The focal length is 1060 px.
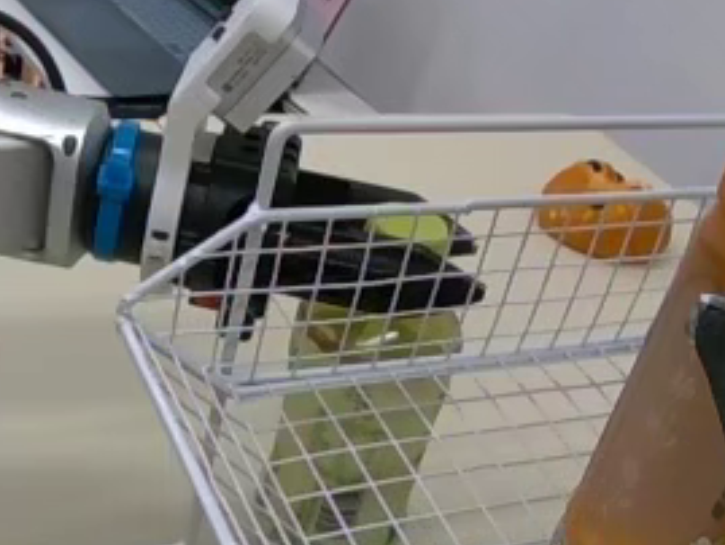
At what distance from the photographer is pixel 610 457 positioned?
234 mm

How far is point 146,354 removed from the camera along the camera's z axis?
24.3 centimetres

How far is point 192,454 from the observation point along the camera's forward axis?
215mm

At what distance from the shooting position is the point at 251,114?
1.090ft

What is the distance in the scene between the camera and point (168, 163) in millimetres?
334

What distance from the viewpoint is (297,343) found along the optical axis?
0.38m

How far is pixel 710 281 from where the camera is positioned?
0.638 feet

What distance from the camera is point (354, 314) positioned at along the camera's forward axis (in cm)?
35.1
